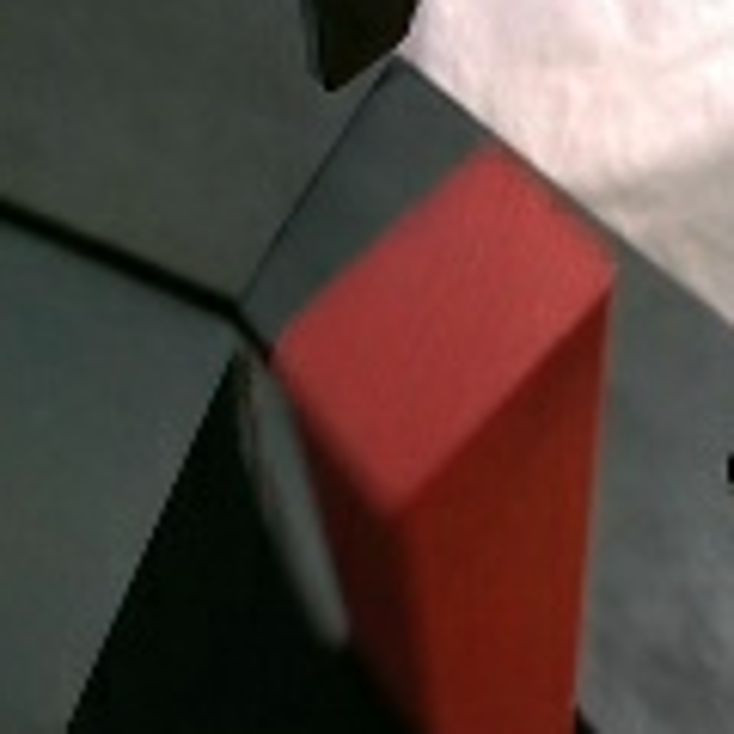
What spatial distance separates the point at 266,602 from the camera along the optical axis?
0.183m

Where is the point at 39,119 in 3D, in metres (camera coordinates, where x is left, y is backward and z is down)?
(0.145, -0.451, -0.083)

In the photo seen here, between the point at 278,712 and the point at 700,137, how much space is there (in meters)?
0.515

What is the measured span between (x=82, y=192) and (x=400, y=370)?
0.376 metres

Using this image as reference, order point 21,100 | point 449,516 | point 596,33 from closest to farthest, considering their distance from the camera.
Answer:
point 449,516 → point 21,100 → point 596,33

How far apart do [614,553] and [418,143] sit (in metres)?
0.266

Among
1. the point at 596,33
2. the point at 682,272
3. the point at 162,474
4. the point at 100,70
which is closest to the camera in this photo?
the point at 162,474

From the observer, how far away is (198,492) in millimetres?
199

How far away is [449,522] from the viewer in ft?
0.406

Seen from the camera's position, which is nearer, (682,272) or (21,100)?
(21,100)

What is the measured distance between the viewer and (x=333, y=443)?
4.70 inches

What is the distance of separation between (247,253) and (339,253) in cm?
5.1

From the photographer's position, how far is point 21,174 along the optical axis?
1.450 feet

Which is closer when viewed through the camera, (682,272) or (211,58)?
(211,58)

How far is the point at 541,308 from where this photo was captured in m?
0.122

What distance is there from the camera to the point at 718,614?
0.395 metres

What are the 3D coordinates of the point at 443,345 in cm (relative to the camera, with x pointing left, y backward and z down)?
(-1.0, -12.2, -0.2)

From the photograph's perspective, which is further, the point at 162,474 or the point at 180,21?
the point at 180,21

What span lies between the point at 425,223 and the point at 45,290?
309 millimetres

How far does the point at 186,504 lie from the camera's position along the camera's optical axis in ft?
0.660

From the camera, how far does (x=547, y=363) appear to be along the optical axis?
0.122m

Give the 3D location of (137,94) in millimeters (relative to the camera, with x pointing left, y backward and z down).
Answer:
(112, -498, -101)

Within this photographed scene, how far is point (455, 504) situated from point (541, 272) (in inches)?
1.01
